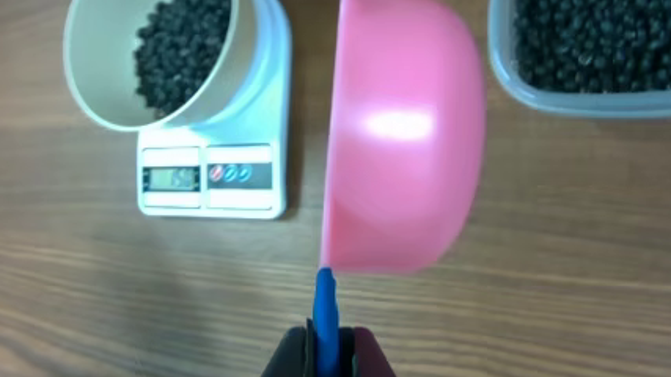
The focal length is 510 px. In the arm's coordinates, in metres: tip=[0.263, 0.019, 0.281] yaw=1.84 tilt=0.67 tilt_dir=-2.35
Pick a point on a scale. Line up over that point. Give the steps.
Scale: pixel (212, 164)
Where the gripper would land: (483, 267)
Gap right in the picture ≈ -0.223 m
Gap up in the picture ≈ 0.083 m
Picture right, in the arm's axes = (cos(yaw), sin(yaw)) = (cos(1.84), sin(1.84)) = (-0.266, 0.964)
Picture up, in the arm's axes = (-sin(yaw), cos(yaw)) = (-0.964, -0.266)
Move = gap right × picture right + gap up × picture up = -0.223 × (-0.266, 0.964) + 0.083 × (-0.964, -0.266) = (-0.021, -0.237) m
Target = tip + move = (0.263, 0.019) + (-0.021, -0.237) = (0.242, -0.218) m
Distance to move = √((-0.021)² + (-0.237)²) = 0.238 m
Lined up already (within 0.02 m)? 0.238 ≥ 0.02, so no
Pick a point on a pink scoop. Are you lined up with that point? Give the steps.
Pink scoop: pixel (407, 121)
Where the gripper would land: (483, 267)
Gap right in the picture ≈ 0.016 m (as if seen from straight overhead; perspective puts the point's pixel left of the landing spot)
Gap up in the picture ≈ 0.041 m
Picture right, in the arm's axes = (cos(yaw), sin(yaw)) = (cos(1.84), sin(1.84)) = (-0.266, 0.964)
Picture up, in the arm's axes = (-sin(yaw), cos(yaw)) = (-0.964, -0.266)
Move = gap right × picture right + gap up × picture up = 0.016 × (-0.266, 0.964) + 0.041 × (-0.964, -0.266) = (-0.044, 0.005) m
Target = tip + move = (0.263, 0.019) + (-0.044, 0.005) = (0.219, 0.024) m
Distance to move = √((-0.044)² + 0.005²) = 0.044 m
Lined up (within 0.02 m)? 0.044 ≥ 0.02, so no
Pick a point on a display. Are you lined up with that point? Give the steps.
Display: pixel (176, 179)
Where the gripper would land: (483, 267)
Gap right in the picture ≈ -0.264 m
Gap up in the picture ≈ 0.071 m
Picture right, in the arm's axes = (cos(yaw), sin(yaw)) = (cos(1.84), sin(1.84)) = (-0.266, 0.964)
Picture up, in the arm's axes = (-sin(yaw), cos(yaw)) = (-0.964, -0.266)
Move = gap right × picture right + gap up × picture up = -0.264 × (-0.266, 0.964) + 0.071 × (-0.964, -0.266) = (0.002, -0.273) m
Target = tip + move = (0.263, 0.019) + (0.002, -0.273) = (0.265, -0.254) m
Distance to move = √(0.002² + (-0.273)²) = 0.273 m
Lined up (within 0.02 m)? 0.273 ≥ 0.02, so no
